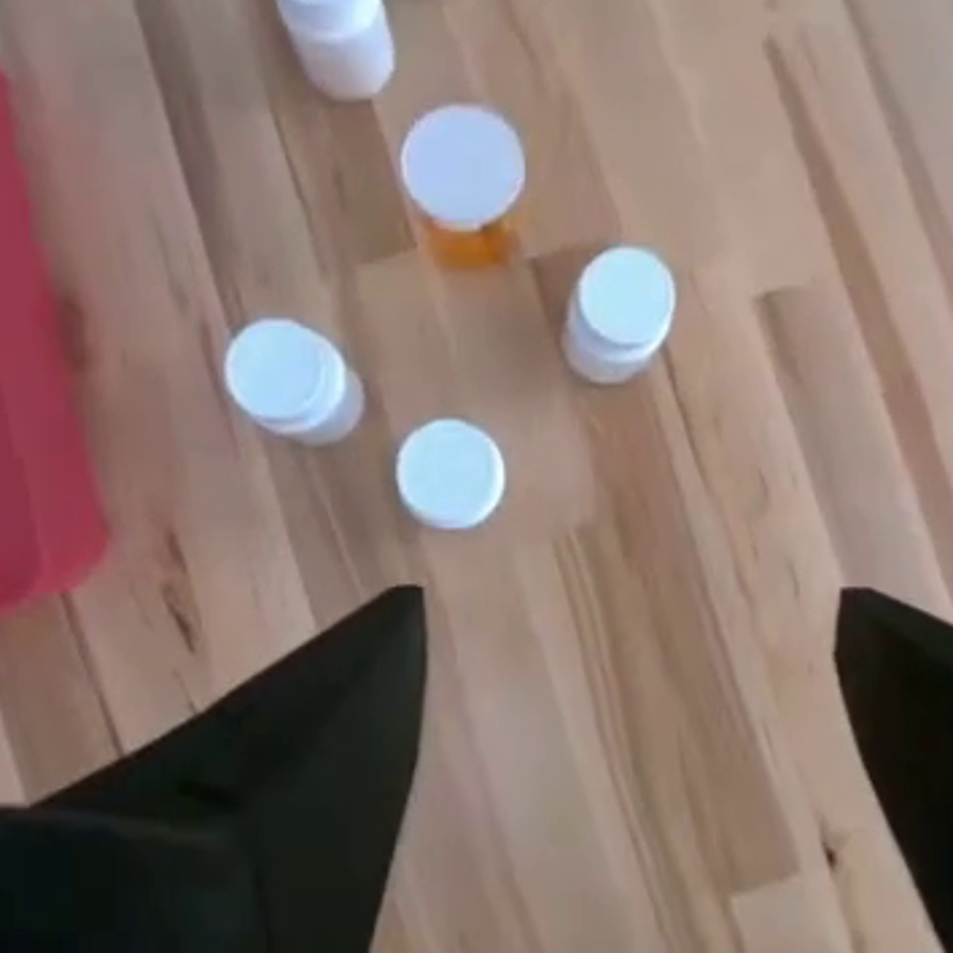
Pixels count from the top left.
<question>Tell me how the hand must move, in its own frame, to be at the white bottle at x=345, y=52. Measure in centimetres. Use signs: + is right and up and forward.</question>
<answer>-9.8, 8.9, 28.7</answer>
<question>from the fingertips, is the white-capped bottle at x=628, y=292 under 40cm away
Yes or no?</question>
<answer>Yes</answer>
